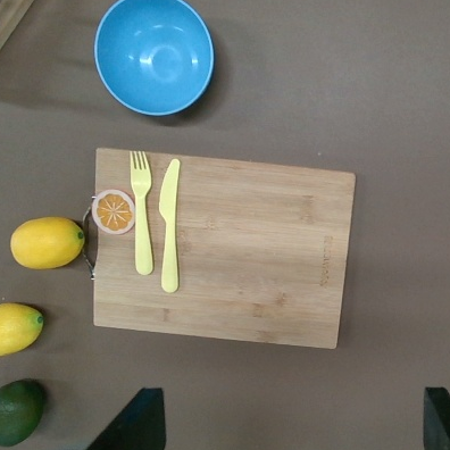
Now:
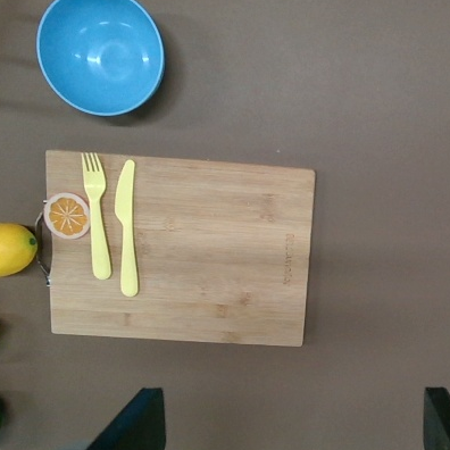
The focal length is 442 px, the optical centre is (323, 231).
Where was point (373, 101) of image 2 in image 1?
[415, 107]
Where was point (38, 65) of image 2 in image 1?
[94, 66]
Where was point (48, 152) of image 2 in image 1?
[98, 150]
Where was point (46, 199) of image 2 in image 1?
[94, 195]
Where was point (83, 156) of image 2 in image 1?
[131, 154]
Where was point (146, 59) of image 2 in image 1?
[195, 62]
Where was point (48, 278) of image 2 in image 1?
[92, 272]
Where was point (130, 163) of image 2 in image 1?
[175, 161]
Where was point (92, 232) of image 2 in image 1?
[136, 228]
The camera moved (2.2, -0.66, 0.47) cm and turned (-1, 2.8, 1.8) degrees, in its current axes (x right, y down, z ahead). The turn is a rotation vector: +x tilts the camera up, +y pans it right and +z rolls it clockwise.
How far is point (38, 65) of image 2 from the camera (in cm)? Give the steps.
Match in image 1: (94, 66)
Lens distortion: small
With the camera's turn undone = (94, 66) rotated by (1, -2.8, -1.8) degrees = (59, 60)
Disparity in x = 59 - 38 = 21 px
Pixels from centre = 59 - 323 = -264 px
Depth = (focal length * move right - pixels from centre * move ahead) / disparity = (442 * 2.2 - (-264) * 0.47) / 21 = (972.4 - (-124.08)) / 21 = 1096.48 / 21 = 52.2 cm
